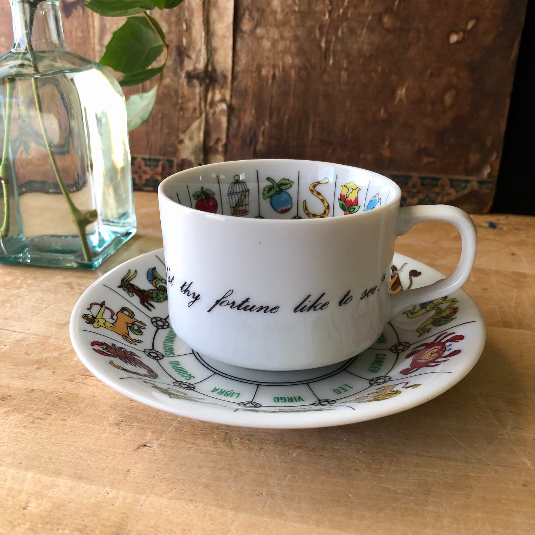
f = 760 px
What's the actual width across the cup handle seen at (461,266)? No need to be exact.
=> 3 cm
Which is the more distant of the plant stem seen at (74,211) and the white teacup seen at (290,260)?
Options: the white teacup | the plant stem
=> the plant stem
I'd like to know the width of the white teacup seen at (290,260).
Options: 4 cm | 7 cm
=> 7 cm
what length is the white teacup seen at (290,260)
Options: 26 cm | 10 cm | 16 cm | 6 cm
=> 10 cm
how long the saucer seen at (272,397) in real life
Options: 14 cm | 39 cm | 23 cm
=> 14 cm
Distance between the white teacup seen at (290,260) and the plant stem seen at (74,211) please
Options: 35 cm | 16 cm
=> 16 cm
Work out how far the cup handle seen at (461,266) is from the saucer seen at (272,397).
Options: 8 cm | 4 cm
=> 8 cm
